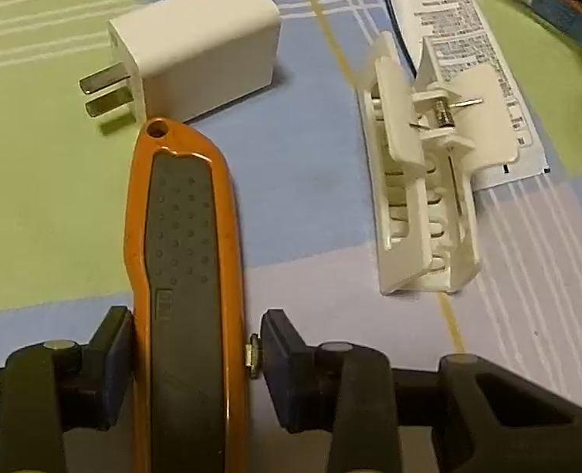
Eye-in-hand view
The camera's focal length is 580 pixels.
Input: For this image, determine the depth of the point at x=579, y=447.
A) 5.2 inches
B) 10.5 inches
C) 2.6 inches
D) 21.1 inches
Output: C) 2.6 inches
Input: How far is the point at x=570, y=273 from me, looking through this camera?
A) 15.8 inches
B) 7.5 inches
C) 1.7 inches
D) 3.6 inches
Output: B) 7.5 inches
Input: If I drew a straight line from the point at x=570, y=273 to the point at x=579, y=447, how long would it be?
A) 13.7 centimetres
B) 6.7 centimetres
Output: A) 13.7 centimetres
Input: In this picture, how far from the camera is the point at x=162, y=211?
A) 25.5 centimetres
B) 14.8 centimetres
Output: B) 14.8 centimetres
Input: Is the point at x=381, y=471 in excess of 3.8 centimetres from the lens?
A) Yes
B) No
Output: A) Yes
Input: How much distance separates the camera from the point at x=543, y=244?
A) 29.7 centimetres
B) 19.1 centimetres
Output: B) 19.1 centimetres
